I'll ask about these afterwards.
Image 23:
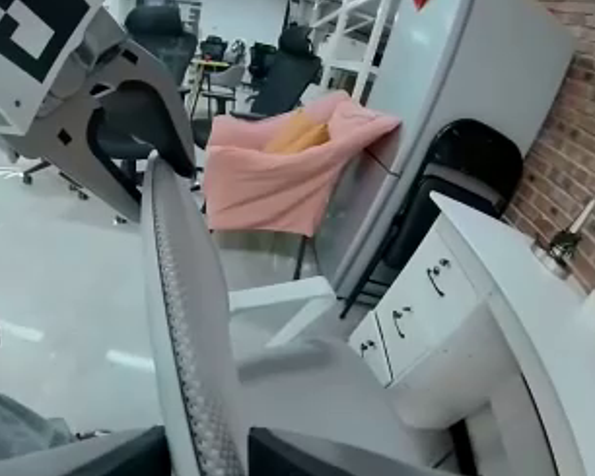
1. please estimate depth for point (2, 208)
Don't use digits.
One hundred twenty-two centimetres.
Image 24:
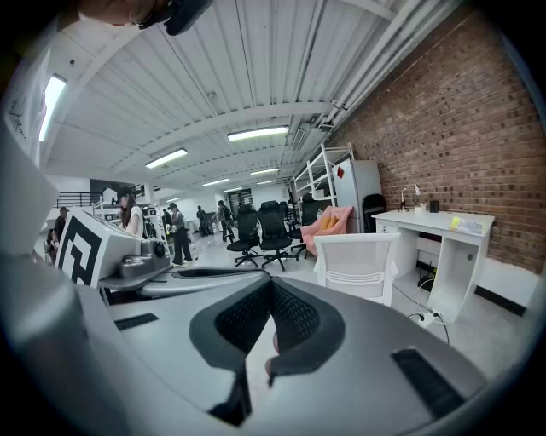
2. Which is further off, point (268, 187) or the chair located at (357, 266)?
Point (268, 187).
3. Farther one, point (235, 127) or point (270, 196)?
Point (270, 196).
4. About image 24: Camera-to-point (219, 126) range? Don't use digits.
Two hundred nine centimetres.
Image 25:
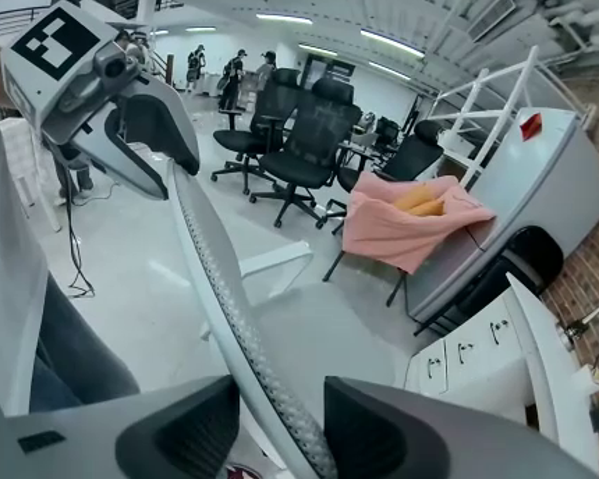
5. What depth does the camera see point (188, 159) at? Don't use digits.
Eighteen centimetres.
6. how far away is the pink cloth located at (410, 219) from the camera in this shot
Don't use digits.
One hundred seven centimetres.
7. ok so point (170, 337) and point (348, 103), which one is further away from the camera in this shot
Point (348, 103).
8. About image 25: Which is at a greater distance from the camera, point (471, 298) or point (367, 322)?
Point (367, 322).
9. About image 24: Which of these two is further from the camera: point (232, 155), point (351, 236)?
Point (232, 155).
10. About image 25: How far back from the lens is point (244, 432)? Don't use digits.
Fifty-nine centimetres.
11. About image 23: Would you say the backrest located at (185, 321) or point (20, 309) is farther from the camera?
Point (20, 309).
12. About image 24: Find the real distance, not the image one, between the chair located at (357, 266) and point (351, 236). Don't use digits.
Twenty-four centimetres.
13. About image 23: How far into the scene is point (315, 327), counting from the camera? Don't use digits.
One hundred thirty-five centimetres.
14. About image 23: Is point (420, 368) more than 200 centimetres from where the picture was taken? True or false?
False.
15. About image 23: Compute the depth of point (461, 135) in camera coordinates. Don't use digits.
One hundred four centimetres.
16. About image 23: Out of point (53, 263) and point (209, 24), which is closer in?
Point (53, 263).
